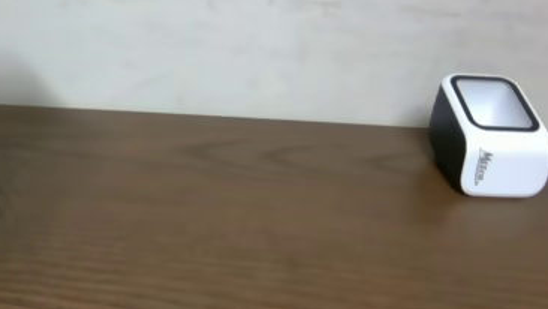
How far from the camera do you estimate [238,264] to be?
368 millimetres

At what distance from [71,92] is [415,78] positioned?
16.07 inches

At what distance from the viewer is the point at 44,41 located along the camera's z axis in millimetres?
534

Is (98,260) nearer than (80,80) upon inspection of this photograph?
Yes

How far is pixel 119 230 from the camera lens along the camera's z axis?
38.7 centimetres

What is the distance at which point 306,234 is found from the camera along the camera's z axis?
414 millimetres

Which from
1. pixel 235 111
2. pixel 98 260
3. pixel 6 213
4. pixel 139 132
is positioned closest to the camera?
pixel 98 260

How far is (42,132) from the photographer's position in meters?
0.526

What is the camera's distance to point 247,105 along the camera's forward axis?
596 mm

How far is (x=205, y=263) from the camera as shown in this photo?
0.365 m

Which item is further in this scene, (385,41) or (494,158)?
(385,41)

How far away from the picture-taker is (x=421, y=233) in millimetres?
434

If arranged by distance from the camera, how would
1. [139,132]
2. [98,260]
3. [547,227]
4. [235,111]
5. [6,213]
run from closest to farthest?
[98,260], [6,213], [547,227], [139,132], [235,111]

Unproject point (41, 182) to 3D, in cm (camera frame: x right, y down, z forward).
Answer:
(-22.0, 2.6, 43.9)

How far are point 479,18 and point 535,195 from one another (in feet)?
0.665

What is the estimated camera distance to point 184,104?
588 millimetres

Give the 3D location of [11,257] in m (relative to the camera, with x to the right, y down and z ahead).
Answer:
(-0.198, 0.077, 0.342)

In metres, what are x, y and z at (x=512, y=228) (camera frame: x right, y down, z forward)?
(0.215, 0.068, 0.458)

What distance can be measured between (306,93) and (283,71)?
0.130 feet

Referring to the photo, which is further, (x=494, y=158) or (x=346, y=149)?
(x=346, y=149)

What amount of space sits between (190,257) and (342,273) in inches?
4.61

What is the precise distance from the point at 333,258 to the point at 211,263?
97mm

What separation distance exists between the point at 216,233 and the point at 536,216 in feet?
1.006
